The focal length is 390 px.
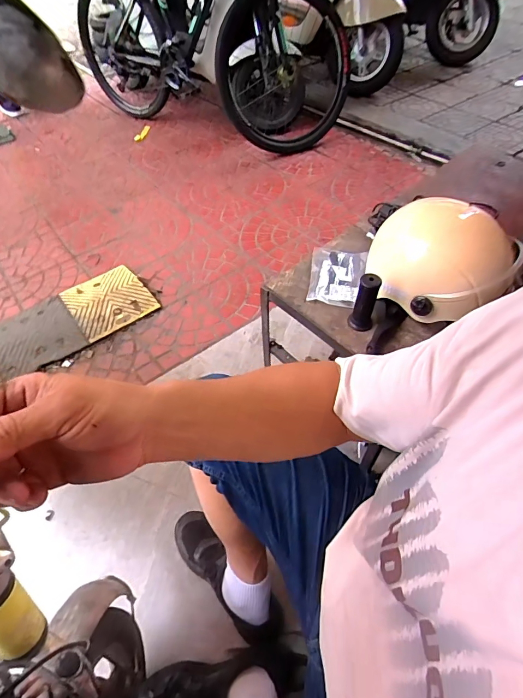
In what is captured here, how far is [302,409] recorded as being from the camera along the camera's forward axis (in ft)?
1.328

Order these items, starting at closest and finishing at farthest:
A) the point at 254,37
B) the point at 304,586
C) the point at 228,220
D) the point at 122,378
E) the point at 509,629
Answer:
the point at 509,629, the point at 304,586, the point at 122,378, the point at 228,220, the point at 254,37

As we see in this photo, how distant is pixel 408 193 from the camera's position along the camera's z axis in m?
0.983

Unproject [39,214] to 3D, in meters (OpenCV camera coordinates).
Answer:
(-0.967, -0.585, 1.712)

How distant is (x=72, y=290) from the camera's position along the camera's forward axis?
132.8cm

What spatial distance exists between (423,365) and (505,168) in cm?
100.5

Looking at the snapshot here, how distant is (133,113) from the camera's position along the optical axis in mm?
2396

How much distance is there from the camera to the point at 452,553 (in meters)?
0.268

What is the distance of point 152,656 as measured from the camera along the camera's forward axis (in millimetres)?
751

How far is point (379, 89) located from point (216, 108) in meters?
0.950

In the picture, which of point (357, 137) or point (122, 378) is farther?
point (357, 137)

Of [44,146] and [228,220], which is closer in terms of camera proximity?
[228,220]

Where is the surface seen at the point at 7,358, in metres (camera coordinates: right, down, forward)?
(-0.739, 0.026, 1.148)

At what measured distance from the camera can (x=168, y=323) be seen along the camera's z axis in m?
1.232

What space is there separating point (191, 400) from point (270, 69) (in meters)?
2.027

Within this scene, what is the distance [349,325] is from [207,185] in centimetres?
134.2

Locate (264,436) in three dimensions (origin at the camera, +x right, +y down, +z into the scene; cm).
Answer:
(0.3, 8.5, 38.3)

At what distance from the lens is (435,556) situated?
0.924ft

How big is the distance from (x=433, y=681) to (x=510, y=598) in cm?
12.6

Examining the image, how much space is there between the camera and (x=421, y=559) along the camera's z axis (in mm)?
295

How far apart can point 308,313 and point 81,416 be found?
0.561 meters

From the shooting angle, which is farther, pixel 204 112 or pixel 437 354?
pixel 204 112

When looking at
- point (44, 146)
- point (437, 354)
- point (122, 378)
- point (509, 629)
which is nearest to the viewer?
point (509, 629)
